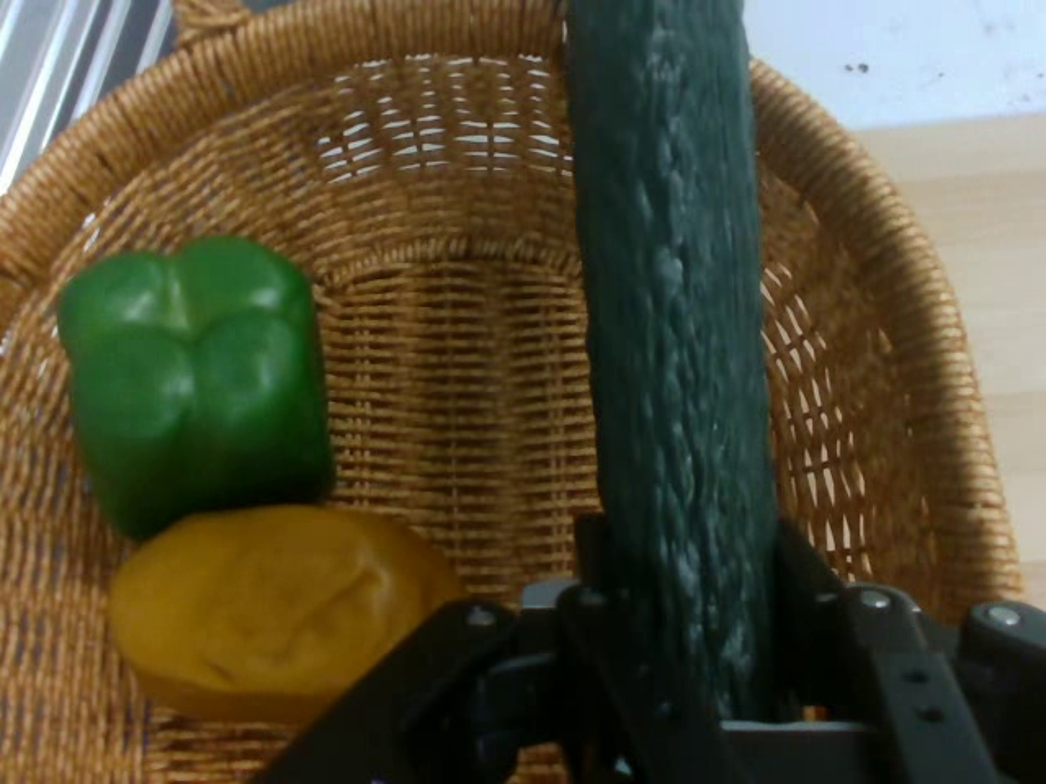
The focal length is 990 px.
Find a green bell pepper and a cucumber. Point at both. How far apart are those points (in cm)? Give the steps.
Green bell pepper: at (196, 384), depth ~ 23.2 cm
Cucumber: at (670, 327), depth ~ 14.5 cm
Difference in the image plane ~ 9.8 cm
Depth difference = 23.2 - 14.5 = 8.7 cm
Straight-line distance = sqrt(difference in the image plane**2 + depth difference**2) = sqrt(9.8**2 + 8.7**2) = 13.1 cm
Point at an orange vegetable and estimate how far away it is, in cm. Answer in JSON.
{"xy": [268, 614], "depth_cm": 23.2}
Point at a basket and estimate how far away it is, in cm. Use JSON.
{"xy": [443, 378], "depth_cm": 30.5}
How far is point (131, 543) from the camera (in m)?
0.281
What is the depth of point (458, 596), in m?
0.255
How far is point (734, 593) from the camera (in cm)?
14.7
